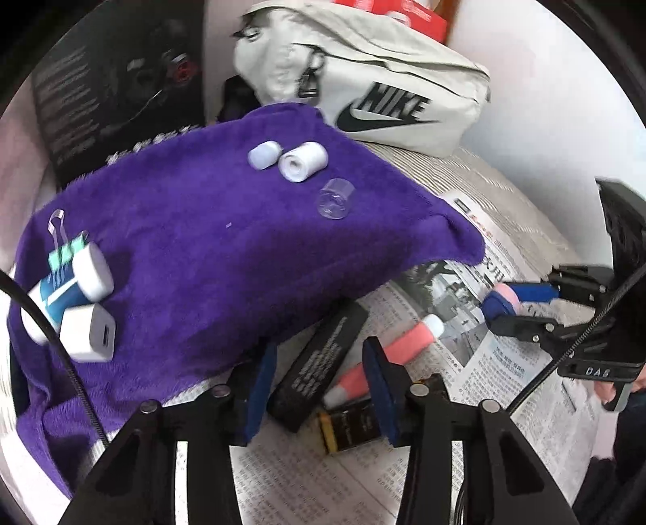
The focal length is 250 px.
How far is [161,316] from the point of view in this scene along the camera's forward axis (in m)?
0.124

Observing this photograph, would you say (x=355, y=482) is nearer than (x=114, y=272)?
Yes

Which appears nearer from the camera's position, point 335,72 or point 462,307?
point 462,307

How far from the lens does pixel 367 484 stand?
94mm

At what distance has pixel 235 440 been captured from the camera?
64mm

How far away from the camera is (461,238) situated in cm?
17.1

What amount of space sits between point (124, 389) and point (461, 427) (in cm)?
15.9

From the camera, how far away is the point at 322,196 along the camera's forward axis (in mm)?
175

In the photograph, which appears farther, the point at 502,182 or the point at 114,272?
the point at 502,182

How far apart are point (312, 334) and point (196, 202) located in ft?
0.461

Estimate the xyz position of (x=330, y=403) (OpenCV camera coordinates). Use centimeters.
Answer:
(0.5, 6.0, 11.2)

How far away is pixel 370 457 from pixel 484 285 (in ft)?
0.544

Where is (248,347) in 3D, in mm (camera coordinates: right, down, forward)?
(-34, 32, 113)

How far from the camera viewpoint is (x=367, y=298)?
0.517 feet

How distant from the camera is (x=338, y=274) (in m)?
0.118

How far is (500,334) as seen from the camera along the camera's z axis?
0.485 feet

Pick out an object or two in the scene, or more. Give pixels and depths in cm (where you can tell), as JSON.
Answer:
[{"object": "black tube", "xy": [319, 372], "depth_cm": 11.7}, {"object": "brown-gold bottle", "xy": [351, 424], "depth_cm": 10.3}, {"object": "clear cap", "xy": [335, 198]}, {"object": "purple towel", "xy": [202, 250], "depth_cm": 15.2}, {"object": "white charger", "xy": [89, 331]}, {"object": "blue-white bottle", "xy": [65, 295]}]

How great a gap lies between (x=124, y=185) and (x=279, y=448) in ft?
0.803
